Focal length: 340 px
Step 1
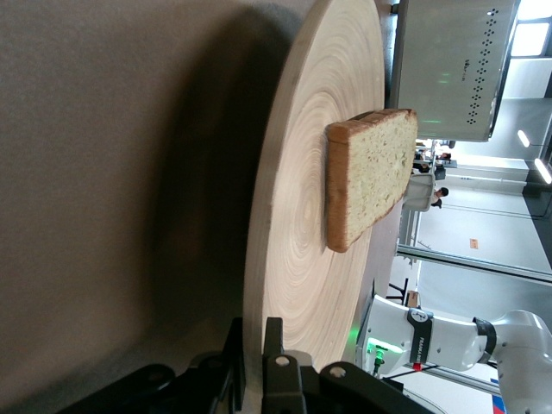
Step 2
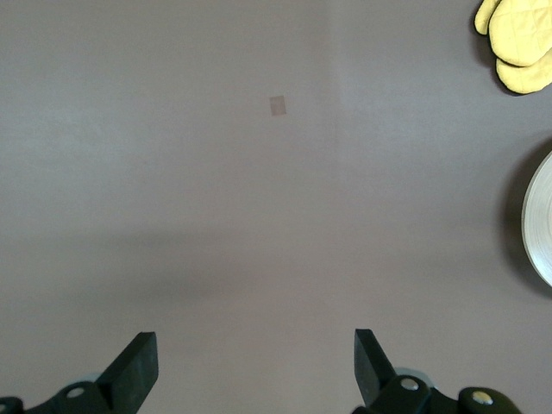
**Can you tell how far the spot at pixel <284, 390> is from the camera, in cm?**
Its depth is about 59.0 cm.

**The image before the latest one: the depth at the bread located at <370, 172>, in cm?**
Around 28.2 cm.

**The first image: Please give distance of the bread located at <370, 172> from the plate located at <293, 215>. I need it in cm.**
Looks like 9.4 cm.

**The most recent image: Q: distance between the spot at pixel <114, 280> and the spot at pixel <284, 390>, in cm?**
Looks like 35.3 cm.

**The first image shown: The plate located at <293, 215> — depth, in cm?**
It's 22.8 cm away.

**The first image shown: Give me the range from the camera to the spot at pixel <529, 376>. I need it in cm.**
Roughly 65.2 cm from the viewpoint.

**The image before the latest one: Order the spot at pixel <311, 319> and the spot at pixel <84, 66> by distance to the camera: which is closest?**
Going with the spot at pixel <84, 66>.

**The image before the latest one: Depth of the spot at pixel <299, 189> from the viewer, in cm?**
The spot at pixel <299, 189> sits about 22.7 cm away.

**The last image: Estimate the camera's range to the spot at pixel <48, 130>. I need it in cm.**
Depth: 53.4 cm.

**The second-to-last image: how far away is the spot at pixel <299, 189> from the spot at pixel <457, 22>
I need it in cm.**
Close to 46.2 cm.

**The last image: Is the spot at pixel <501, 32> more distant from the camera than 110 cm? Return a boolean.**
false

